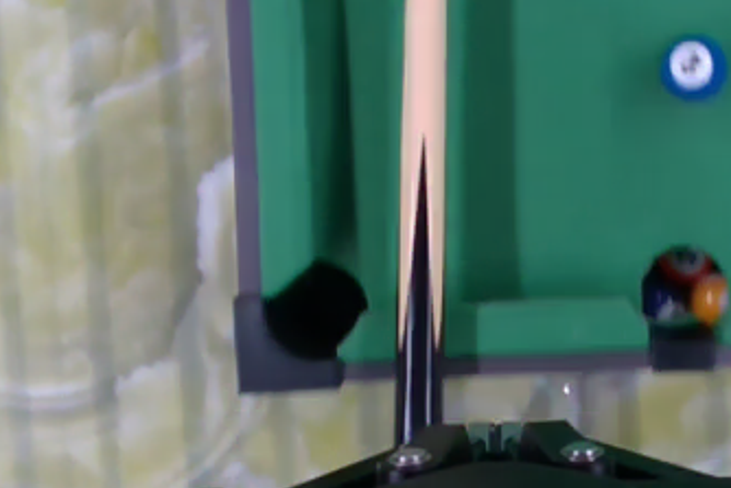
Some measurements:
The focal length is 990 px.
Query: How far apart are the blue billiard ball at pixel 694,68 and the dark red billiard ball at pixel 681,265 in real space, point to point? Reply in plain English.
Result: The distance is about 3.5 inches.
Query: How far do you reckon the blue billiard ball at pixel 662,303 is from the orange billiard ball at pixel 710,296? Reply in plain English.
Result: Around 0.8 inches, point to point.
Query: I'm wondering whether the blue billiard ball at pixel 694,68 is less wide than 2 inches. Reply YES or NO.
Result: YES
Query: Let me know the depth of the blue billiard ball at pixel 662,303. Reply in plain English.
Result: Somewhere near 16.1 inches.
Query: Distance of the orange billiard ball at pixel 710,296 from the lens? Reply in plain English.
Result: Estimated at 16.0 inches.
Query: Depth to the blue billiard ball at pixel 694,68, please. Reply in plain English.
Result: 14.1 inches or so.
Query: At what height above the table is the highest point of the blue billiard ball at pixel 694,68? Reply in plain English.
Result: Its top is 0.9 inches up.
